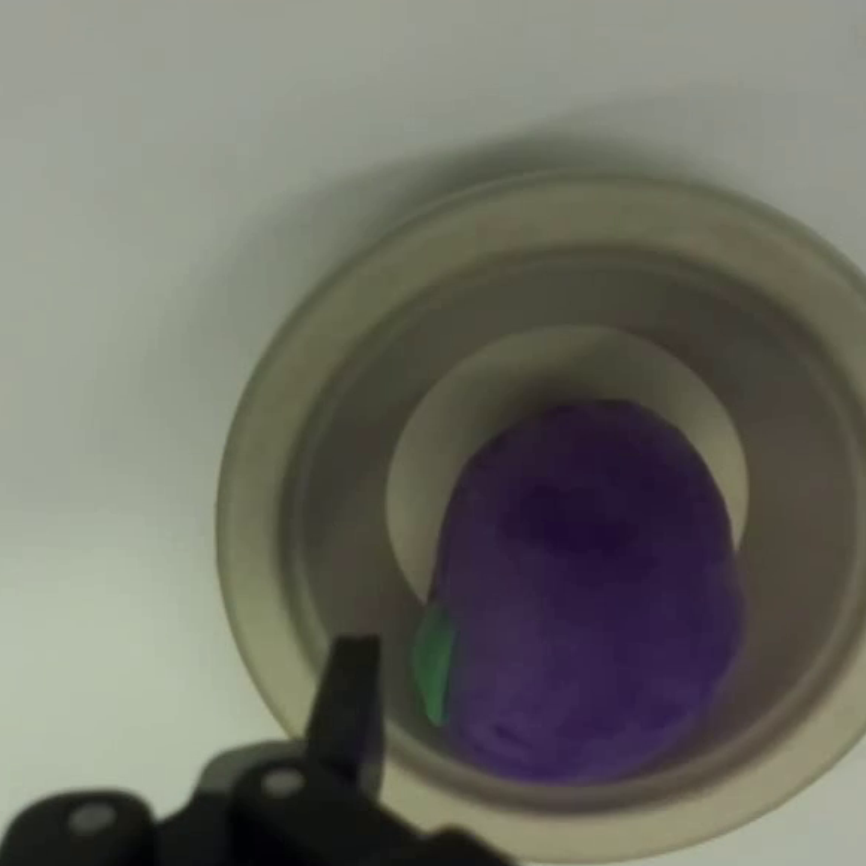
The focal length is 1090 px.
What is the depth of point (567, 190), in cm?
22.8
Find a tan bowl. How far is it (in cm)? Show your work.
Pixel: (567, 288)
Endpoints: (584, 176), (584, 860)
Span in pixels = 860 − 176 = 684 px
True span ≈ 15.5 cm
Distance from the camera = focal length × true span ÷ span in pixels = 1090 × 15.5 ÷ 684 = 24.7 cm
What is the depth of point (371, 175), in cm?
24.3
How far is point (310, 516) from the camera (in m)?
0.243
